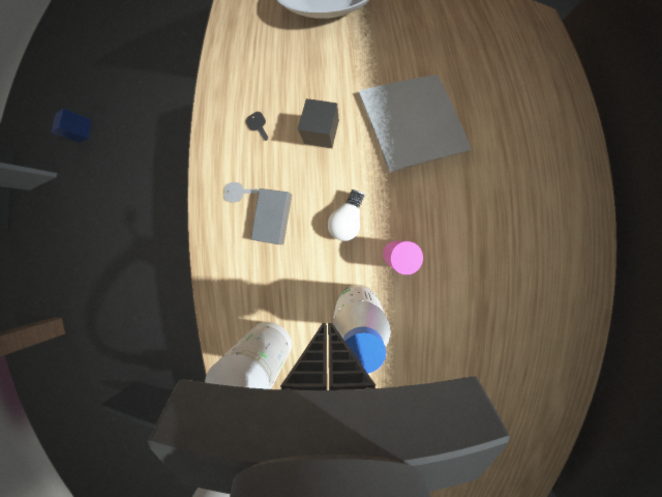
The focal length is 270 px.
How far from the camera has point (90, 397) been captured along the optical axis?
4.466 feet

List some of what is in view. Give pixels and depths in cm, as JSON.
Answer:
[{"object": "bulb", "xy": [347, 217], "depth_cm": 26.5}, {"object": "block", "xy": [271, 216], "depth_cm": 28.1}, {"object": "cylinder", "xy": [403, 257], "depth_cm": 23.7}, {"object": "bottle", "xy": [361, 323], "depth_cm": 18.7}, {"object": "key", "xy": [237, 192], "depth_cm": 30.1}]

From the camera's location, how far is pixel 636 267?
24.9cm

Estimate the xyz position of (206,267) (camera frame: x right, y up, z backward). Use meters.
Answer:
(-0.152, -0.023, -0.311)

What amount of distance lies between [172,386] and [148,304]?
502 mm

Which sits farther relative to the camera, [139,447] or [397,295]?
[139,447]

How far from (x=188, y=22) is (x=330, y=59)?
178.3cm

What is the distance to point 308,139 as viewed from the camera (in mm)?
277

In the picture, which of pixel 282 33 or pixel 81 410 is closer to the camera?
pixel 282 33

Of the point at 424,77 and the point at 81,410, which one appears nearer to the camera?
the point at 424,77

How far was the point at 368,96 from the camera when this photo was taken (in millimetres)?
281

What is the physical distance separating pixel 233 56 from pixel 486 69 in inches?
13.66

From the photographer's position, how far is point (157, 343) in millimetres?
1272

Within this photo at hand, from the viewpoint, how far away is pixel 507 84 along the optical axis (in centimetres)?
27.5

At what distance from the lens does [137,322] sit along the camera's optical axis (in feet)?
4.192

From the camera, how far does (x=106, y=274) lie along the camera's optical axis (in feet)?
4.212

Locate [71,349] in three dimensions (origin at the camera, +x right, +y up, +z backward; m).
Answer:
(-2.009, -0.782, -1.351)

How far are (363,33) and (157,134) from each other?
141.8 cm
